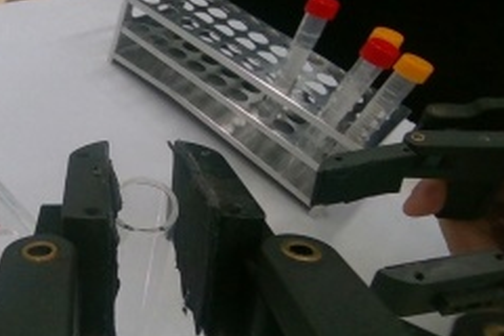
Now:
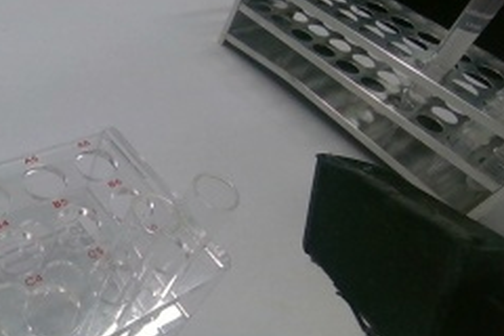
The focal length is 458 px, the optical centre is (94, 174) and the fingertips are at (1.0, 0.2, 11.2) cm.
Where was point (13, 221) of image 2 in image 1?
out of view
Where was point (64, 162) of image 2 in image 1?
out of view
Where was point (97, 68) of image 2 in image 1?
out of view
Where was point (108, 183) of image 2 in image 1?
out of view
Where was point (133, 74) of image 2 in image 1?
[27, 102]
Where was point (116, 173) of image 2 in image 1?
out of view
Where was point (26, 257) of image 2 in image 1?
out of view
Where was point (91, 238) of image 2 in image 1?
out of view
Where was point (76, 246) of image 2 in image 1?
out of view
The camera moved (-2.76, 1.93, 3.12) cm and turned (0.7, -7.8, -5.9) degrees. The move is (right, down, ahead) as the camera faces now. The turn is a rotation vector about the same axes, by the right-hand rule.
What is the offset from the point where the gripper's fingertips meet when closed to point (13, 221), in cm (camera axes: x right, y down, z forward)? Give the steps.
Same point in image 1: out of view, so can't triangulate
Depth: about 16.1 cm
Right of the camera = (x - centre x) * depth / focal length = (13 - 94) * 16.1 / 458 = -2.8 cm
Down from the camera = (y - centre y) * depth / focal length = (221 - 174) * 16.1 / 458 = 1.7 cm
Offset = (right, down, depth) - fingertips = (-2.8, 1.7, 16.1) - (1.0, 0.2, 11.2) = (-3.8, 1.5, 4.9) cm
Between the fingers? no
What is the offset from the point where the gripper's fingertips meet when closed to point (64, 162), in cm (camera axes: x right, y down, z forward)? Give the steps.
Same point in image 1: out of view, so can't triangulate
Depth: about 18.4 cm
Right of the camera = (x - centre x) * depth / focal length = (64 - 94) * 18.4 / 458 = -1.2 cm
Down from the camera = (y - centre y) * depth / focal length = (162 - 174) * 18.4 / 458 = -0.5 cm
Offset = (right, down, depth) - fingertips = (-1.2, -0.5, 18.4) - (1.0, 0.2, 11.2) = (-2.2, -0.7, 7.2) cm
Between the fingers? no
